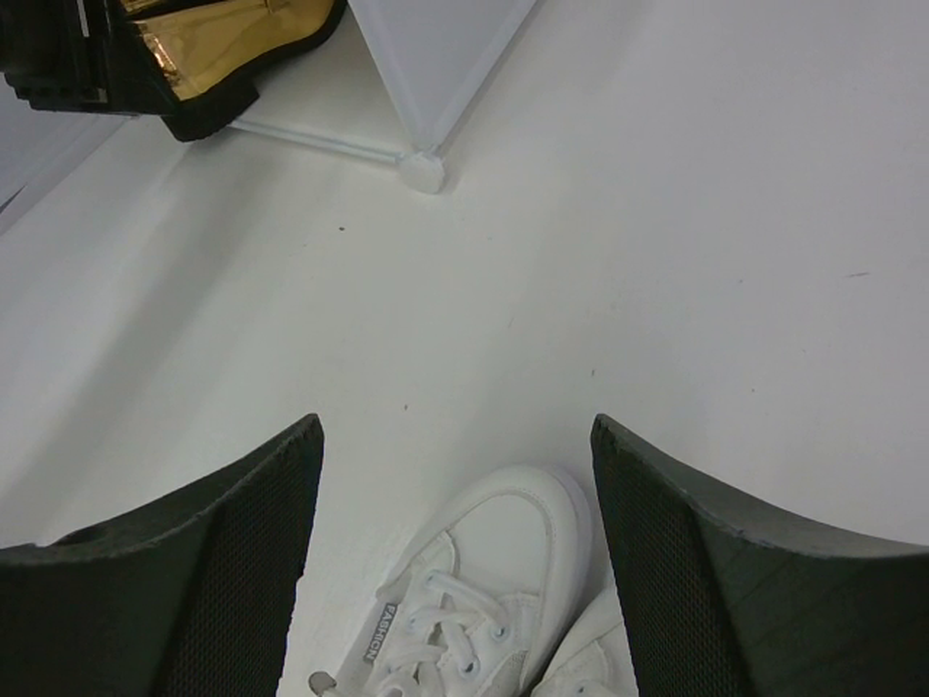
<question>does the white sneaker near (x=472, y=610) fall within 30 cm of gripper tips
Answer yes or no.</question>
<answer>yes</answer>
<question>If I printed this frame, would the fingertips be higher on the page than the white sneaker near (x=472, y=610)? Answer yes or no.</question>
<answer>yes</answer>
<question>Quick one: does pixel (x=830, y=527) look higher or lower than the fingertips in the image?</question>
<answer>lower</answer>
